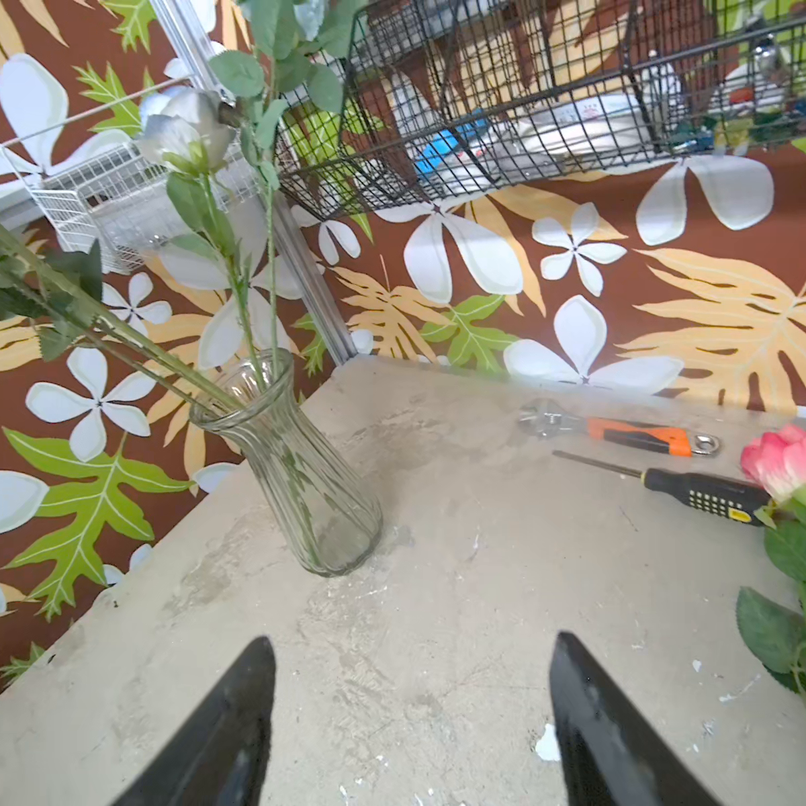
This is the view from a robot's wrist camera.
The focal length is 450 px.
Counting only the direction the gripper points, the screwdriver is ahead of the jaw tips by 23.3 cm.
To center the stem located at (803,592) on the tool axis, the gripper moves 26.3 cm right and 15.4 cm down.
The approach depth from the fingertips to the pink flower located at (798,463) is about 21.4 cm.
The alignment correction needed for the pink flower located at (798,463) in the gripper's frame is 28.0 cm right and 9.5 cm down.
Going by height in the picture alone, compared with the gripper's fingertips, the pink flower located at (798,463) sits higher.
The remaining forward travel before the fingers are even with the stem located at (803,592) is 15.8 cm.
